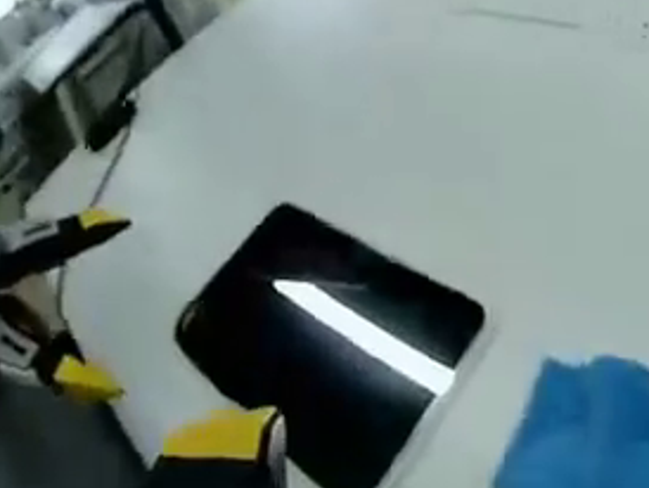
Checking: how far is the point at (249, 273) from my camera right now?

approximately 418mm

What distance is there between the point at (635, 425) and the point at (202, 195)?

approximately 448mm

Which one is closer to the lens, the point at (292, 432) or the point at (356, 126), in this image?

the point at (292, 432)

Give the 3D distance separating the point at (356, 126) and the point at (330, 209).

approximately 104mm

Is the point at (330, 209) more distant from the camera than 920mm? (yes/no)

no

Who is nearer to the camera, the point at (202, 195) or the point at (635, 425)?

the point at (635, 425)

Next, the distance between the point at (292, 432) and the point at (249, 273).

approximately 145mm

